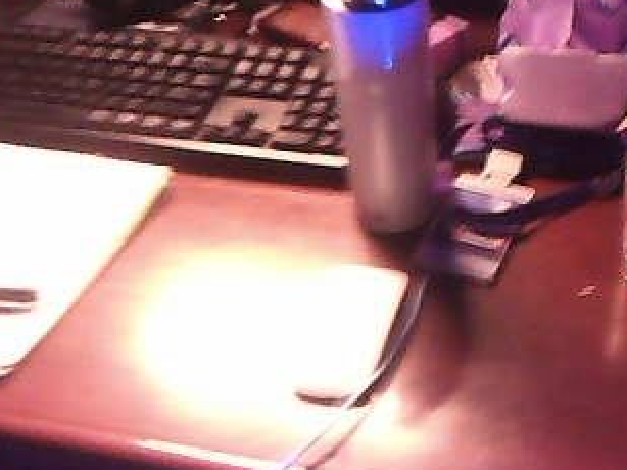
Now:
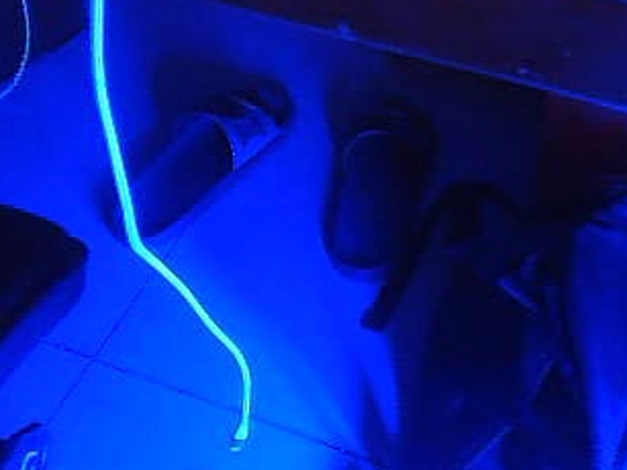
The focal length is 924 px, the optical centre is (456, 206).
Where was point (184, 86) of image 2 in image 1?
hidden
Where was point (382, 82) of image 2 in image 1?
hidden
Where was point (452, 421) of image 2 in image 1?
out of view
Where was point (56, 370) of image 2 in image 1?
out of view
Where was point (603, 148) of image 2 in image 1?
out of view
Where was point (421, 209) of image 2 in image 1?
out of view
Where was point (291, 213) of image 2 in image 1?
out of view
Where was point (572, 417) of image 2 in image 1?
out of view
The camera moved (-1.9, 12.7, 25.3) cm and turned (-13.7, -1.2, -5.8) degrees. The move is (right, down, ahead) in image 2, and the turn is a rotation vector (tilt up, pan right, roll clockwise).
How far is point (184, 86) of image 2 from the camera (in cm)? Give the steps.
Same point in image 1: hidden, so can't triangulate
Estimated depth ≈ 133.1 cm
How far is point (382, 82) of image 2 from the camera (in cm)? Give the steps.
Same point in image 1: hidden, so can't triangulate
Estimated depth ≈ 135.7 cm
